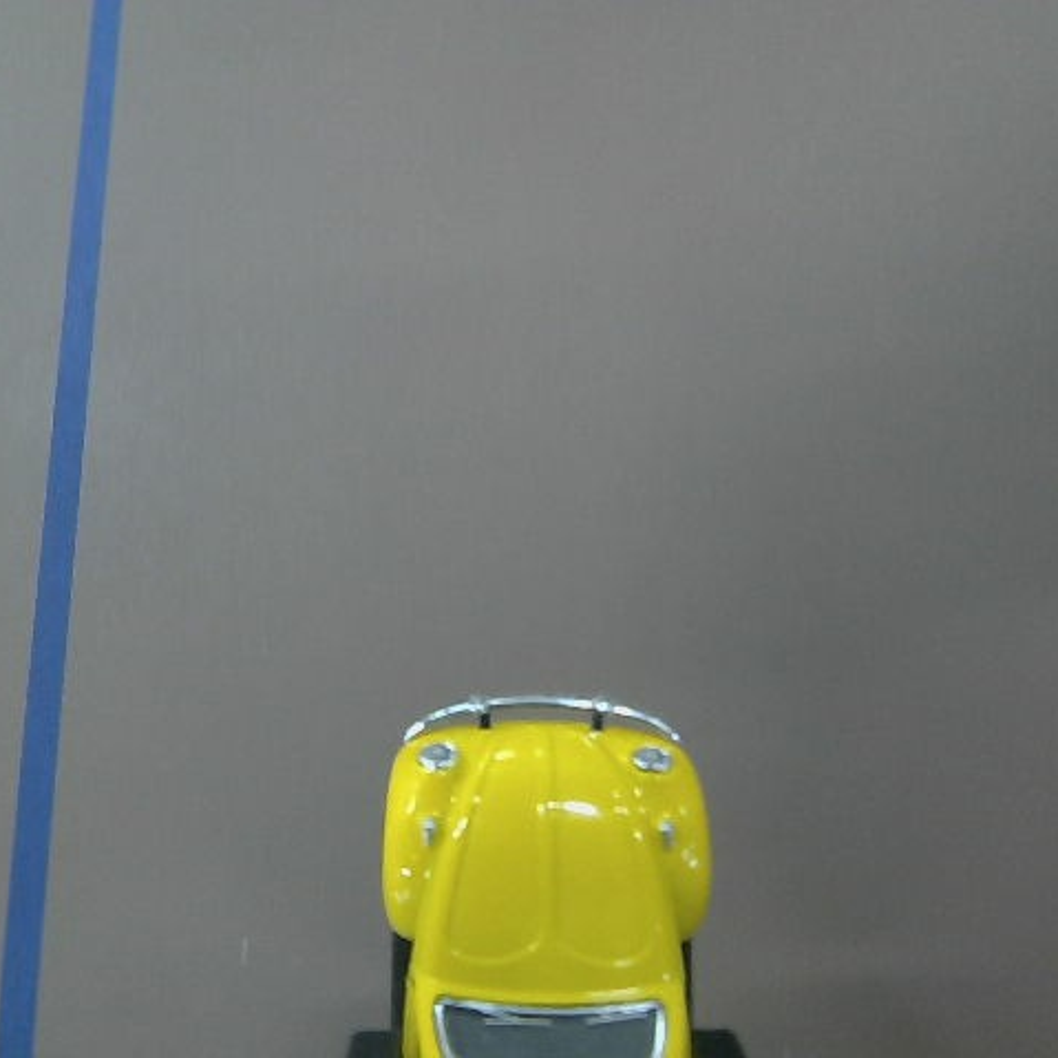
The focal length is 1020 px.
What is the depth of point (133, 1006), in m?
0.244
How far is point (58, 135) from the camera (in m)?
0.317
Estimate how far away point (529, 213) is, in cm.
28.9
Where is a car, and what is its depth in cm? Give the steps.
Position in the image: (548, 869)
Edge pixels: (383, 876), (710, 876)
Span in pixels = 710 − 383 = 327 px
Actual span ≈ 4.5 cm
Distance = focal length × actual span ÷ span in pixels = 1020 × 4.5 ÷ 327 = 14.0 cm
